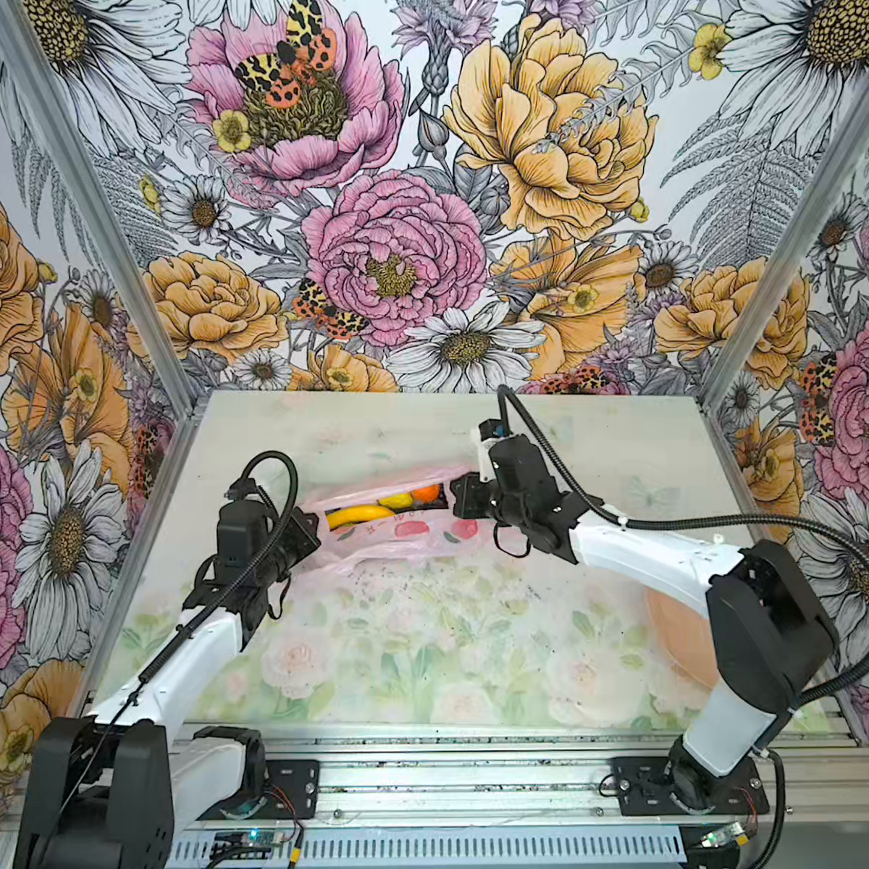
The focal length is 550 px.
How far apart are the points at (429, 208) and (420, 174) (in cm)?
5.7
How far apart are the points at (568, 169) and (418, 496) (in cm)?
60.4
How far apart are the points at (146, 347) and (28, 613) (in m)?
0.552
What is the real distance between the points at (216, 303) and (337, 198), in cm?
33.7
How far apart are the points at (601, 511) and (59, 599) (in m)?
0.817
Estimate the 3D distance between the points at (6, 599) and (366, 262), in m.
0.766
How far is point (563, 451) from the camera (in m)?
1.157
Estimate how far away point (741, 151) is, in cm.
87.8
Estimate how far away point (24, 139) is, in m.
0.777
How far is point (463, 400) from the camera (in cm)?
125.9
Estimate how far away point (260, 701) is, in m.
0.831
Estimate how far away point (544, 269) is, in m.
1.036
